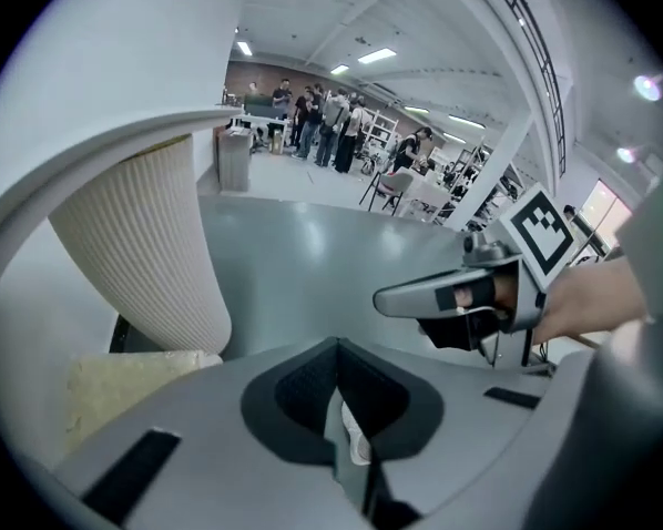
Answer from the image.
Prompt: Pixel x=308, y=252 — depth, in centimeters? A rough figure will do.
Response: Roughly 109 centimeters from the viewpoint.

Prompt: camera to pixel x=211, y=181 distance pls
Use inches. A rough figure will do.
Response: Looks like 61 inches.

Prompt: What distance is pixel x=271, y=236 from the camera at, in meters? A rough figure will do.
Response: The camera is 1.09 meters from pixel x=271, y=236.

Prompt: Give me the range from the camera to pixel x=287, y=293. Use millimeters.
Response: Depth: 848 millimeters.

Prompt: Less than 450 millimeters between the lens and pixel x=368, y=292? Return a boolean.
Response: false

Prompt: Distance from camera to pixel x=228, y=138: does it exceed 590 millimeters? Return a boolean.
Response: true

